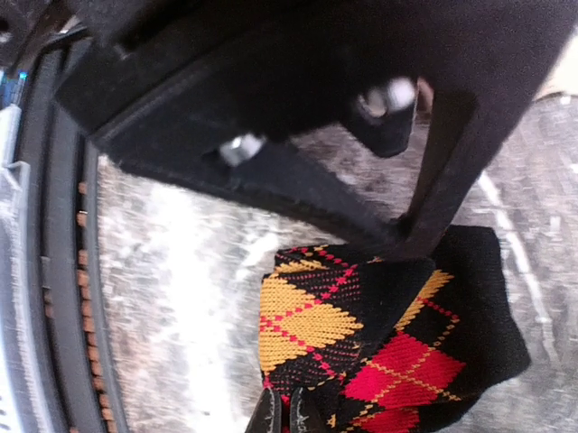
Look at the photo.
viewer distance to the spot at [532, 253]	12.3 cm.
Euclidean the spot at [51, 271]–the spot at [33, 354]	5.5 cm.
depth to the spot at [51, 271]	12.7 cm.
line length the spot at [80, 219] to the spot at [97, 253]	2.0 cm.
